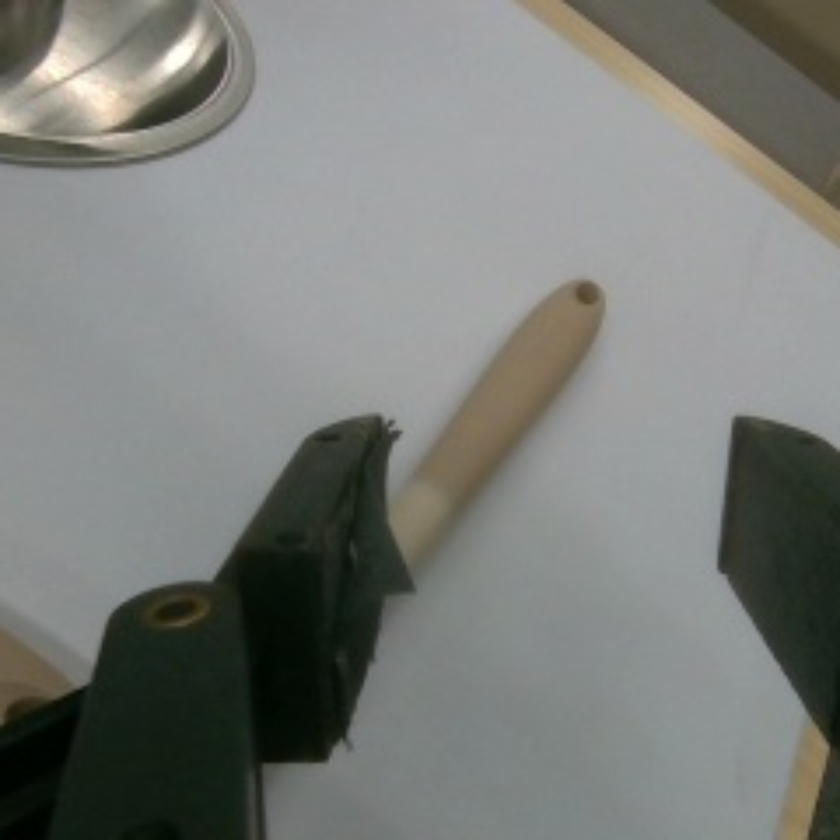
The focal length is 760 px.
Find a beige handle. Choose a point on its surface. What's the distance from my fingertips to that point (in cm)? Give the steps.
Where the fingertips would meet: pixel (546, 463), depth ≈ 11.2 cm
Beige handle: pixel (533, 362), depth ≈ 24.4 cm
Ahead = object depth − fingertip depth = 24.4 − 11.2 = 13.2 cm
Right of the fingertips ≈ 0.6 cm
Down from the fingertips ≈ -2.5 cm
Distance = √(ahead² + right² + down²) = √(13.2² + 0.6² + (-2.5)²) = 13.4 cm
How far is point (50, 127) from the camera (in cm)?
23.6
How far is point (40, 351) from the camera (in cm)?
19.9
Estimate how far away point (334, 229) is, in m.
0.26
